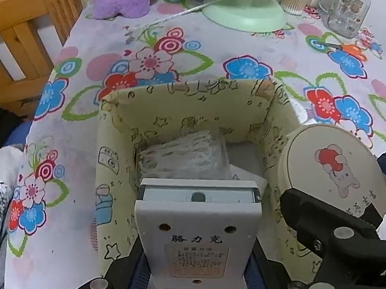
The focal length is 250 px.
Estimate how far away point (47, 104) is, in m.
0.32
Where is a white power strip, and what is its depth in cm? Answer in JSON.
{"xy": [197, 239], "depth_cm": 9.0}
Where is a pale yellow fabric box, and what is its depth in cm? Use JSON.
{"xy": [111, 150], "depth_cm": 17.6}
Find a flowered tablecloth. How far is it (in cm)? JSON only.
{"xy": [347, 68], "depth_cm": 36.8}
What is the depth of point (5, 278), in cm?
21.2
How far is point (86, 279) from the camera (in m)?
0.22
